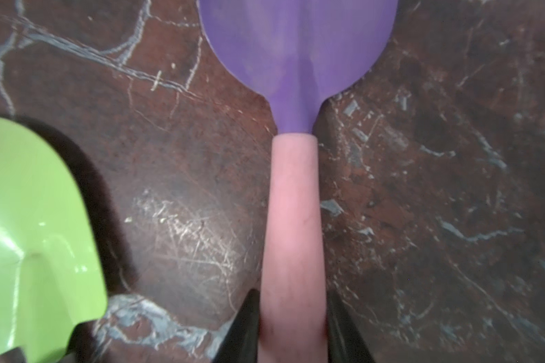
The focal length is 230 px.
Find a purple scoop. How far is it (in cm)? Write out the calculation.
Position in the image: (298, 24)
Edges: (213, 49), (382, 49)
Span in the image = 382 − 213 = 169 px
Actual span ≈ 7.2 cm
Depth = focal length × actual span ÷ span in the image = 230 × 7.2 ÷ 169 = 9.8 cm
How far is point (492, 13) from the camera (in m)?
0.105
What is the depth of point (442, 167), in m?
0.105
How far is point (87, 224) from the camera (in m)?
0.099
